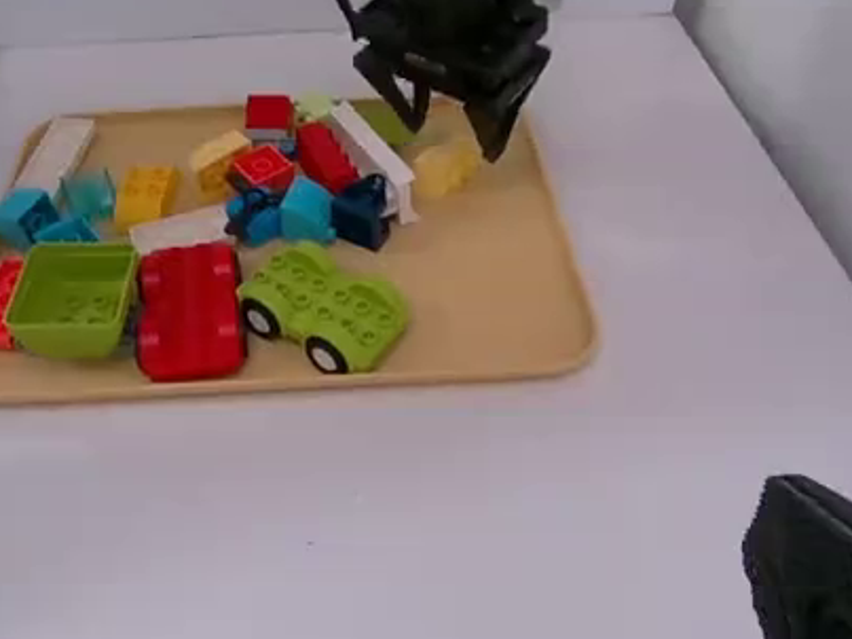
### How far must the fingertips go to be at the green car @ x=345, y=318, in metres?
0.38 metres

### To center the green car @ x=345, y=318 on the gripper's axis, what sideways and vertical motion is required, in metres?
left: 0.01 metres; down: 0.18 metres

